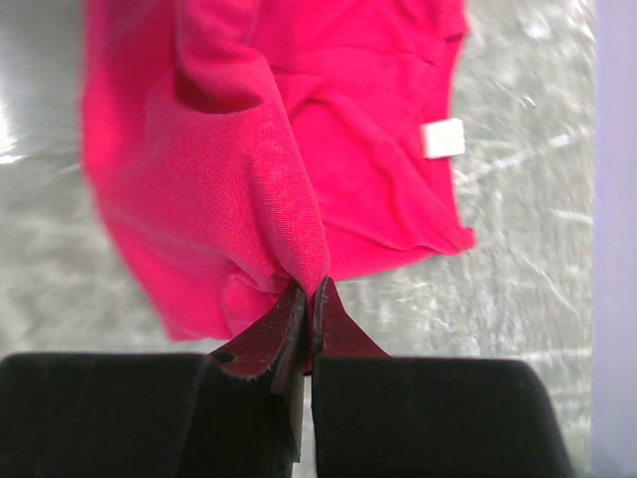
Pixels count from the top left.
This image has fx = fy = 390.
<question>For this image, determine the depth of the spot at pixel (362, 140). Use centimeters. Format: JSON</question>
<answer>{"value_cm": 28}</answer>
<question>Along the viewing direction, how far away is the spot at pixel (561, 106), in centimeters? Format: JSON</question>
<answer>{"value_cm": 36}</answer>
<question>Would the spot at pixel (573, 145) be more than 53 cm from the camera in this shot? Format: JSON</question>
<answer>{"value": false}</answer>
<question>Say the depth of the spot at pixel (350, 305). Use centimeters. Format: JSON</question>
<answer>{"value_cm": 31}</answer>
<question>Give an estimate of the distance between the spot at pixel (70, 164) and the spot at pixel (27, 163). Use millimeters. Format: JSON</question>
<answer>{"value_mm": 21}</answer>
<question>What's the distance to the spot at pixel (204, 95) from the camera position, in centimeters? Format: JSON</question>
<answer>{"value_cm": 14}</answer>
